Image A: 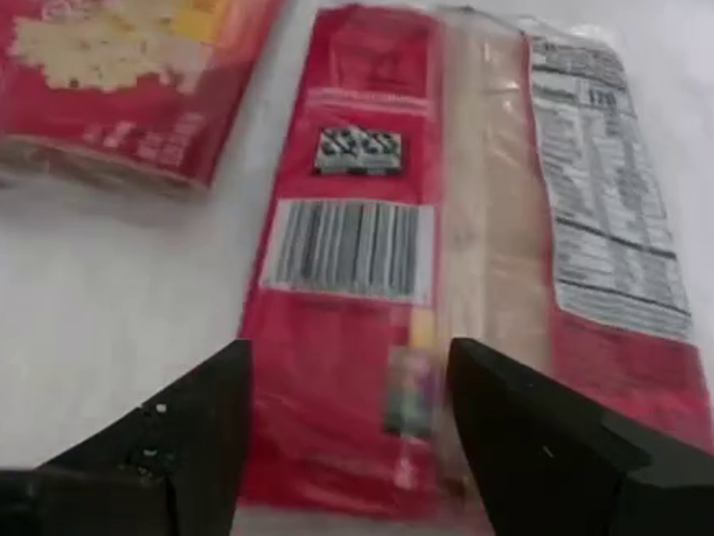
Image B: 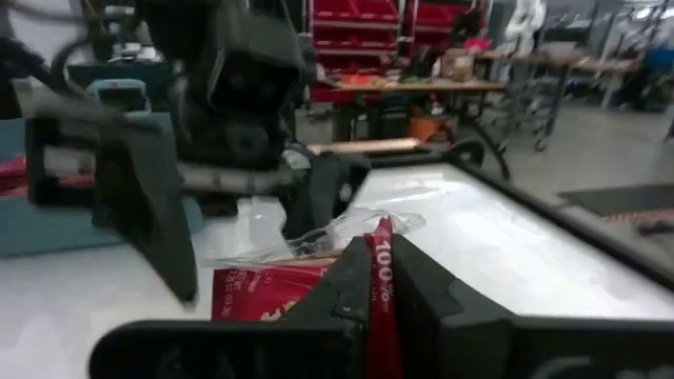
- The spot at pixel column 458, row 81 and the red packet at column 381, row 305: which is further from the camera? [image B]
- The spot at pixel column 458, row 81.
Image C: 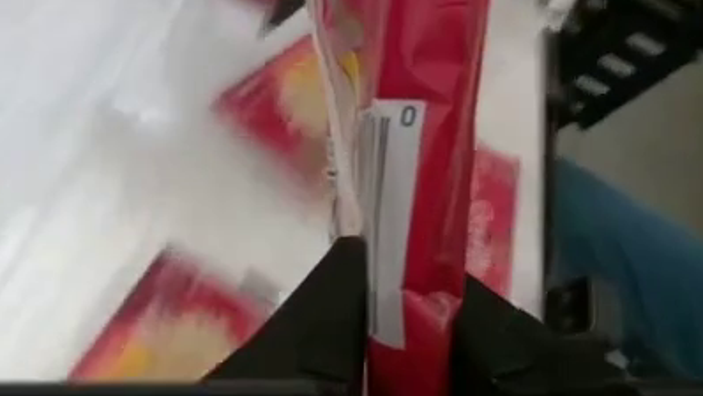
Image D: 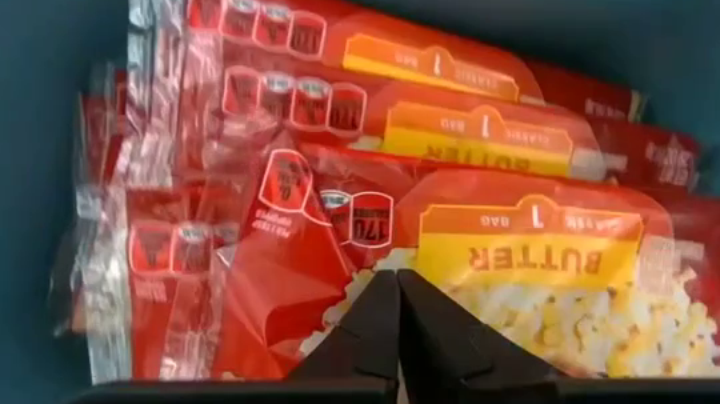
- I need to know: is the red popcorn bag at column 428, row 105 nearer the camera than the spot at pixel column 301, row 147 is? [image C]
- Yes.
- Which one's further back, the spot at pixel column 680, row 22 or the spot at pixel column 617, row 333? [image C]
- The spot at pixel column 680, row 22.
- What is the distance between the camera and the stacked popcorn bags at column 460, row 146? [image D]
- 131 millimeters.
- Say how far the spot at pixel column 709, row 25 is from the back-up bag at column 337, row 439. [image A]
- 216 millimeters.
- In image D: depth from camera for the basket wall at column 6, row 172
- 152 millimeters.
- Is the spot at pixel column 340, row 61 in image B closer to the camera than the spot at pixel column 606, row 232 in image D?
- No.
